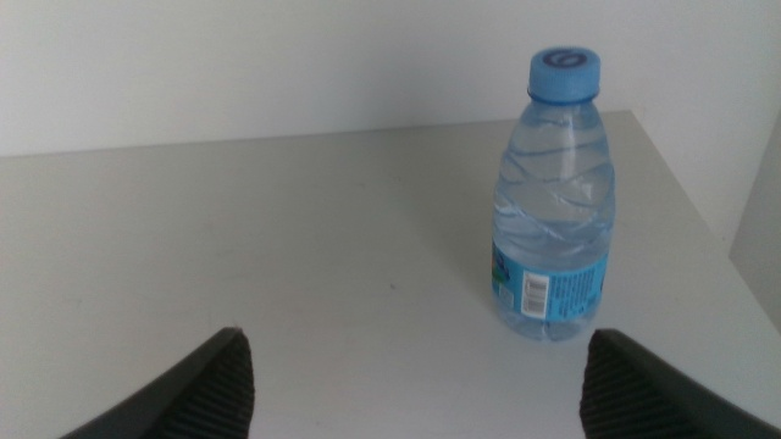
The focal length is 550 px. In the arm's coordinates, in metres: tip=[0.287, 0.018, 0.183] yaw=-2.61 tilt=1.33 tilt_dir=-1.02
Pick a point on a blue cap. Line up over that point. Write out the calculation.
Blue cap: at (565, 66)
Going straight down, the gripper lands: below the image
Offset right in the image ~ 0.072 m
Offset up in the image ~ 0.165 m
Image right, in the arm's axes = (cos(yaw), sin(yaw)) = (cos(-2.61), sin(-2.61)) = (-0.862, -0.507)
Image up, in the arm's axes = (-sin(yaw), cos(yaw)) = (0.507, -0.862)
Move = offset right * image right + offset up * image up = 0.072 * (-0.862, -0.507) + 0.165 * (0.507, -0.862) = (0.022, -0.179) m
New position = tip + move = (0.287, 0.018) + (0.022, -0.179) = (0.309, -0.161) m
Length of the move = sqrt(0.022**2 + (-0.179)**2) = 0.180 m
Already lined up (within 0.02 m)? 0.180 >= 0.02, so no
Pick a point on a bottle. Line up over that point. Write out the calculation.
Bottle: at (554, 193)
Going straight down, the gripper lands: below the image
Offset right in the image ~ 0.070 m
Offset up in the image ~ 0.158 m
Image right, in the arm's axes = (cos(yaw), sin(yaw)) = (cos(-2.61), sin(-2.61)) = (-0.862, -0.507)
Image up, in the arm's axes = (-sin(yaw), cos(yaw)) = (0.507, -0.862)
Move = offset right * image right + offset up * image up = 0.070 * (-0.862, -0.507) + 0.158 * (0.507, -0.862) = (0.020, -0.172) m
New position = tip + move = (0.287, 0.018) + (0.020, -0.172) = (0.307, -0.154) m
Length of the move = sqrt(0.020**2 + (-0.172)**2) = 0.173 m
Already lined up (within 0.02 m)? 0.173 >= 0.02, so no
